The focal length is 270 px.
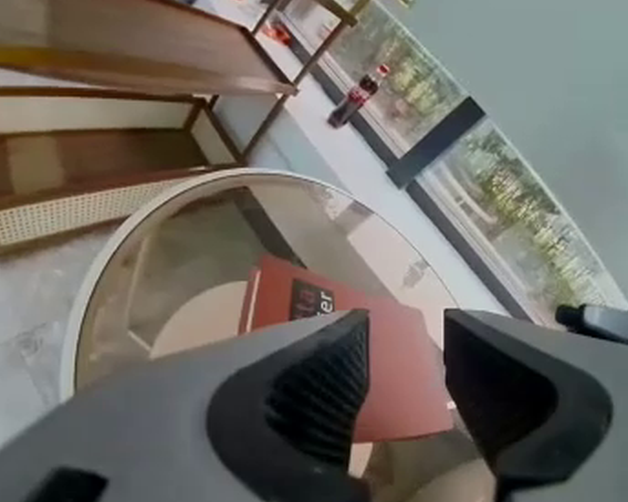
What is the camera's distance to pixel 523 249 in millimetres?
772

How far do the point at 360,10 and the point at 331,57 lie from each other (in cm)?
49.5

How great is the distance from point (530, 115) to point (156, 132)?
111.6 centimetres

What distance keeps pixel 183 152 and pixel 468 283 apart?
3.291 ft

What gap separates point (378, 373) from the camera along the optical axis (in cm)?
29.2

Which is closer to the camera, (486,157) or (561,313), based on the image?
(561,313)

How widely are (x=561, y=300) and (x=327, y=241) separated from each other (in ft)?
3.006

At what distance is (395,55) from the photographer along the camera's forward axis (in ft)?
2.565

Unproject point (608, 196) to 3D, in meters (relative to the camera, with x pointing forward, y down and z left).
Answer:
(0.438, -0.098, -0.744)

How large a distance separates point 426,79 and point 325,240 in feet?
2.301

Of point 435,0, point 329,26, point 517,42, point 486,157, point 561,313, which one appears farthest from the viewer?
point 329,26

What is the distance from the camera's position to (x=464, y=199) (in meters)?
0.826

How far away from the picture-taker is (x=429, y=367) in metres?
0.330

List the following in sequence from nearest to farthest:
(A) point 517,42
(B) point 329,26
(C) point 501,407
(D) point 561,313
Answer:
(C) point 501,407 < (D) point 561,313 < (A) point 517,42 < (B) point 329,26

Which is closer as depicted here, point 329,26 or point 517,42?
point 517,42

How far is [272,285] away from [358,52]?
973 millimetres

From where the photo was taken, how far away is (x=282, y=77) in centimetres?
61.1

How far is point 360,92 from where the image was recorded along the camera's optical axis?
69.3cm

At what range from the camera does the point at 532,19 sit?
1.247ft

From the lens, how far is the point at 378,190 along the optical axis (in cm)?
76.5

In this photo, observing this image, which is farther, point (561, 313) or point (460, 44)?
point (460, 44)

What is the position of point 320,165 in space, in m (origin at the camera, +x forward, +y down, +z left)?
(0.689, -0.215, -0.010)

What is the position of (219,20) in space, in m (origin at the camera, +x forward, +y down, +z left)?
(0.587, -0.568, 0.293)
